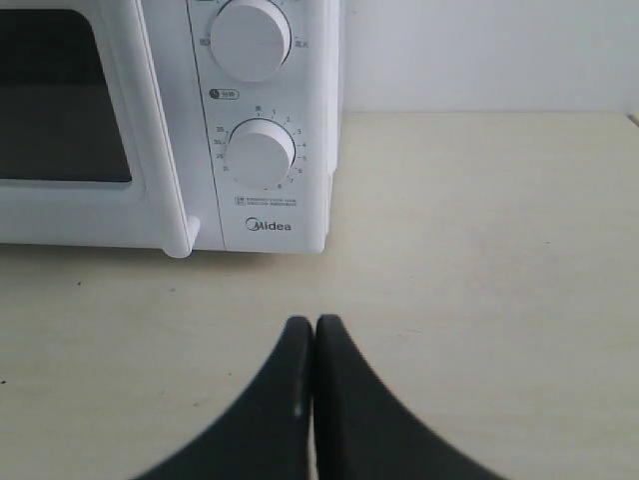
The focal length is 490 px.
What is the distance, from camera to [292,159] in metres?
0.331

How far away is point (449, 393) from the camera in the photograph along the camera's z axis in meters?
0.308

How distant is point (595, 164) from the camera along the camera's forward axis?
1.781 ft

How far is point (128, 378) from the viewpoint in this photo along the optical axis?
0.323 m

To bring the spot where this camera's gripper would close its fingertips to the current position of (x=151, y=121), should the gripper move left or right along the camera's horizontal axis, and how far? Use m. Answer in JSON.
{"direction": "left", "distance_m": 0.101}

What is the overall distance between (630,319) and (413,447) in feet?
1.184

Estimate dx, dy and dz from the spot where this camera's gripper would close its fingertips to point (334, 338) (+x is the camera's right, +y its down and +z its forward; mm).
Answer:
(4, -7, -17)

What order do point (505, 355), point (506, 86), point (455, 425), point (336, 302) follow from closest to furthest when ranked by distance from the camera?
point (455, 425) < point (505, 355) < point (336, 302) < point (506, 86)

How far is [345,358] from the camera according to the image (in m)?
0.093

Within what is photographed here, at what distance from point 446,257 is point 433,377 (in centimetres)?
12.5

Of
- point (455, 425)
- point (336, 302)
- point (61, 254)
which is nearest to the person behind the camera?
point (455, 425)

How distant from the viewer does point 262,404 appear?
78mm

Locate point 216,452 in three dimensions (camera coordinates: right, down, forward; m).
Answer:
(-0.013, 0.030, 0.064)

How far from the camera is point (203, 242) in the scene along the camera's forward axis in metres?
0.393

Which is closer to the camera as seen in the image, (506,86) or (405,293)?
(405,293)

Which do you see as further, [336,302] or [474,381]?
[336,302]

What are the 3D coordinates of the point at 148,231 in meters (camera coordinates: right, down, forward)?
(-0.125, 0.009, 0.363)

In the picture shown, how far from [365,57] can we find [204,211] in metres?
0.355

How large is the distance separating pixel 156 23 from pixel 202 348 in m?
0.212

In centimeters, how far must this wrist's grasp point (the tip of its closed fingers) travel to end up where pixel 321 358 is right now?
2.6

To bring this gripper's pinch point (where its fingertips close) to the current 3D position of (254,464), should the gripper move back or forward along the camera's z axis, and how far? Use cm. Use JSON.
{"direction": "back", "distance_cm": 5.9}

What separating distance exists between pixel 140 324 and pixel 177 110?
0.515ft

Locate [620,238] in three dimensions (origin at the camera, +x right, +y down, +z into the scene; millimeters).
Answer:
(264, 16, 434)

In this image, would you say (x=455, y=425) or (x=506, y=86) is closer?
(x=455, y=425)

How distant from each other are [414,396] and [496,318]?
3.74 inches

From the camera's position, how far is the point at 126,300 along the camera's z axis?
0.383m

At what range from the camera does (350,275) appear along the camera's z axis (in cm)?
40.0
